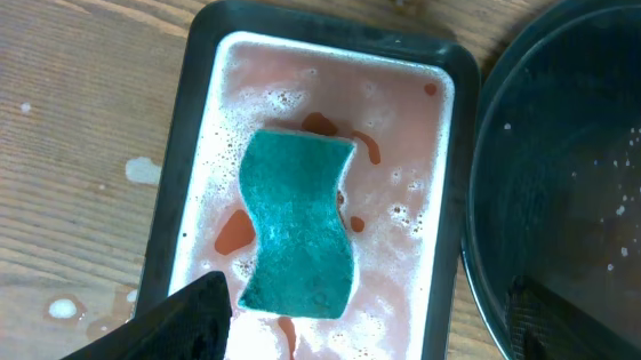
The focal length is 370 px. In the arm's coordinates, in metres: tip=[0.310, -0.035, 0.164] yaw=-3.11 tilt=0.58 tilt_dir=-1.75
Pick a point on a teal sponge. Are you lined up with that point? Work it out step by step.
Teal sponge: pixel (296, 224)
Where the gripper would land: (335, 237)
Error right in the image ≈ -0.025 m
Error up in the image ≈ 0.009 m
Image right, in the arm's axes = (cos(yaw), sin(yaw)) = (cos(-3.11), sin(-3.11)) = (-1.000, -0.032)
Image up, in the arm's axes = (-sin(yaw), cos(yaw)) = (0.032, -1.000)
Move = error right × image right + error up × image up = -0.025 × (-1.000, -0.032) + 0.009 × (0.032, -1.000) = (0.025, -0.008) m
Goal = tip + move = (0.310, -0.035) + (0.025, -0.008) = (0.335, -0.043) m
Distance to move = √(0.025² + (-0.008)²) = 0.026 m
Lined up (within 0.02 m)? 0.026 ≥ 0.02, so no
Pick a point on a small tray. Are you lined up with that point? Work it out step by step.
Small tray: pixel (197, 125)
Where the gripper would land: (335, 237)
Error right in the image ≈ -0.094 m
Error up in the image ≈ 0.073 m
Image right, in the arm's axes = (cos(yaw), sin(yaw)) = (cos(-3.11), sin(-3.11)) = (-1.000, -0.032)
Image up, in the arm's axes = (-sin(yaw), cos(yaw)) = (0.032, -1.000)
Move = error right × image right + error up × image up = -0.094 × (-1.000, -0.032) + 0.073 × (0.032, -1.000) = (0.096, -0.070) m
Goal = tip + move = (0.310, -0.035) + (0.096, -0.070) = (0.406, -0.105) m
Distance to move = √(0.096² + (-0.070)²) = 0.119 m
Lined up (within 0.02 m)? 0.119 ≥ 0.02, so no
